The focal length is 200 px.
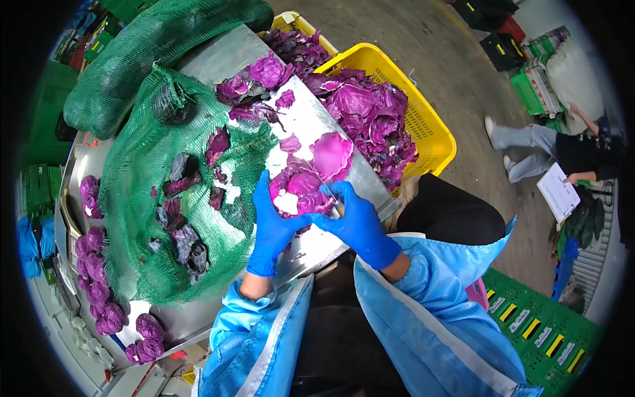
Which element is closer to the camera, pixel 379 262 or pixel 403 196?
pixel 379 262

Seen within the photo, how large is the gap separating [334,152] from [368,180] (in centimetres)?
10.8

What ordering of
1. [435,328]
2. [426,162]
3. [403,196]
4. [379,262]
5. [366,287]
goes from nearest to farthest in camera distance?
[435,328] → [366,287] → [379,262] → [403,196] → [426,162]

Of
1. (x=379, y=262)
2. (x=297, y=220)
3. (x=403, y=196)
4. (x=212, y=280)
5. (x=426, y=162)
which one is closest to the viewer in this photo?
(x=379, y=262)

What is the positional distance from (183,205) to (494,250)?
25.04 inches

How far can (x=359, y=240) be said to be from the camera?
0.315 metres

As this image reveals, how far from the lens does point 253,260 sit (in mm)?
324

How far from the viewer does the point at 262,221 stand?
0.347 meters

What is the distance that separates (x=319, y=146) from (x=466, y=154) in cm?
143.8

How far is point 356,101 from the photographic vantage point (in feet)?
1.873

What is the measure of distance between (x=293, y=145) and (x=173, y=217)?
1.219 feet

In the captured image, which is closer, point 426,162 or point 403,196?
point 403,196

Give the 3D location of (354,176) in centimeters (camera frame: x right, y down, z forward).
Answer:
(6.9, -4.8, 46.6)

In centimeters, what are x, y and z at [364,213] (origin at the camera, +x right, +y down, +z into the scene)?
(6.6, 2.6, 33.0)

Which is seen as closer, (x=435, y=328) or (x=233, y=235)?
(x=435, y=328)

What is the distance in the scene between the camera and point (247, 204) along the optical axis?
1.272 feet

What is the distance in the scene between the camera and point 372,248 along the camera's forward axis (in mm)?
312

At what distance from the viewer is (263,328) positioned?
0.230 meters

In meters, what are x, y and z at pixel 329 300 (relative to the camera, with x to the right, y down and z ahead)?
(0.009, 0.165, 0.297)

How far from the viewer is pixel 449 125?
1.278m

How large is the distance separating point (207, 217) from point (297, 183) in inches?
10.08

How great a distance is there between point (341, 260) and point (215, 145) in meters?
0.395

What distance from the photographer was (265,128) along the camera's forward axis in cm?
40.8
